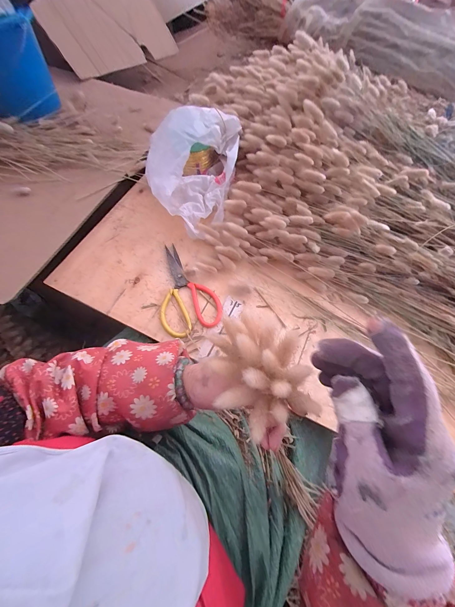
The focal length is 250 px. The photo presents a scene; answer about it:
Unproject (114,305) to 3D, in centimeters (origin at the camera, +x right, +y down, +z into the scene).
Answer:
(-21.0, 0.3, 46.4)

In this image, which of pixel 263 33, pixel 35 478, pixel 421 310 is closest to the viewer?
pixel 35 478

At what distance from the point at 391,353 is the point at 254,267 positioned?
0.379m

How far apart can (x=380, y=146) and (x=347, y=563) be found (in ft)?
2.279

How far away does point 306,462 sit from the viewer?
1.308 ft

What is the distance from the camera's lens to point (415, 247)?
445 millimetres

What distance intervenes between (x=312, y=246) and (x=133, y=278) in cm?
35.2

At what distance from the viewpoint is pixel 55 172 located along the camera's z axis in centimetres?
56.6

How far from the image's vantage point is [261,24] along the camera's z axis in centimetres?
91.2

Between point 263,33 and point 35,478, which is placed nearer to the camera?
point 35,478

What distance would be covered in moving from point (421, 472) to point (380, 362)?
0.061 m

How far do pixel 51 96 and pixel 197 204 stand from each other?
48.3 cm

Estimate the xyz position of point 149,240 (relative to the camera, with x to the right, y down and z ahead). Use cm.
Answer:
(-16.7, -13.5, 53.0)

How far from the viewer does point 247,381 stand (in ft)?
0.610

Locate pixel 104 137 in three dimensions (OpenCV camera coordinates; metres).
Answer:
(-0.304, -0.408, 0.614)

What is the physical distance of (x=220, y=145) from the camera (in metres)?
0.565

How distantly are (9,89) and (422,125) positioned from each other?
3.229ft

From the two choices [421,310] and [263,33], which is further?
[263,33]

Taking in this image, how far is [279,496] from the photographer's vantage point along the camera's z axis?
1.219ft

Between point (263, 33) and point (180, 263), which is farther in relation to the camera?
point (263, 33)

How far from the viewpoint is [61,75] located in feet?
2.412

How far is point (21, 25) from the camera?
0.486 metres

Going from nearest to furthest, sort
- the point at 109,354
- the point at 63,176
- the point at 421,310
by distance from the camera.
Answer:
the point at 109,354 < the point at 421,310 < the point at 63,176
